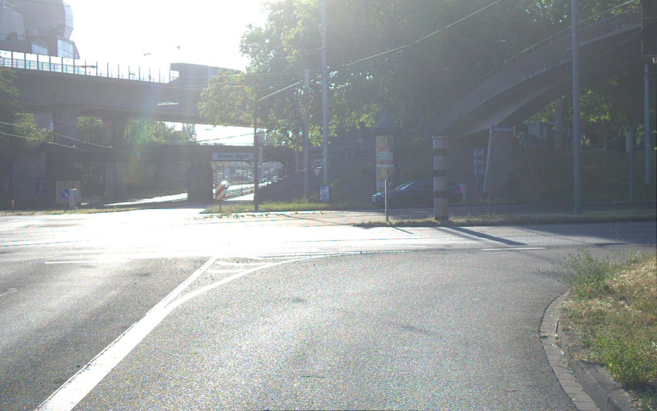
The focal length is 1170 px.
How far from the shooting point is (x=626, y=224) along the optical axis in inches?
1307

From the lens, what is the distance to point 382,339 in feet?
36.5

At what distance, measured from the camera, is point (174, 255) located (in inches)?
871

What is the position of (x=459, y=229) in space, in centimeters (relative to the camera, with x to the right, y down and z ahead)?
(353, 75, 3103)

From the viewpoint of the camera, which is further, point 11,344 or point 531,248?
point 531,248

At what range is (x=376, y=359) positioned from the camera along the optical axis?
9.84 meters

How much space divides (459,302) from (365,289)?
180 cm

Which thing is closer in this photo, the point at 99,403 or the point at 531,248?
the point at 99,403

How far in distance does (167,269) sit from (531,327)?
8.18 metres

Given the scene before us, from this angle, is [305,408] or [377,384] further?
[377,384]

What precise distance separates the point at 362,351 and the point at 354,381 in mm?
1569

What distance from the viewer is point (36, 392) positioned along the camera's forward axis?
27.3 feet

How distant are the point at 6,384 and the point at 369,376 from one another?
2718 millimetres

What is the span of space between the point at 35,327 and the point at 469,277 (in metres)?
7.83

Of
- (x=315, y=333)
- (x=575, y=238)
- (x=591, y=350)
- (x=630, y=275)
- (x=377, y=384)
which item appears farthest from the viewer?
(x=575, y=238)

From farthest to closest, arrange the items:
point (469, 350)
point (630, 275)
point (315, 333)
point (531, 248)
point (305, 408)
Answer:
point (531, 248)
point (630, 275)
point (315, 333)
point (469, 350)
point (305, 408)

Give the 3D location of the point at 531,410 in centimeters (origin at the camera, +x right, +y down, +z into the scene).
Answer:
(137, 139, 781)

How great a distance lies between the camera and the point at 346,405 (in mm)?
7865

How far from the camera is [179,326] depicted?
465 inches

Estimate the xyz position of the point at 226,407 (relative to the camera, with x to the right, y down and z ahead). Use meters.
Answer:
(-0.66, 1.36, 7.80)

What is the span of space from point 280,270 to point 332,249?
200 inches

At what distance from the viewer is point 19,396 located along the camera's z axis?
8.21 metres

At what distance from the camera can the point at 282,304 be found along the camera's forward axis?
551 inches
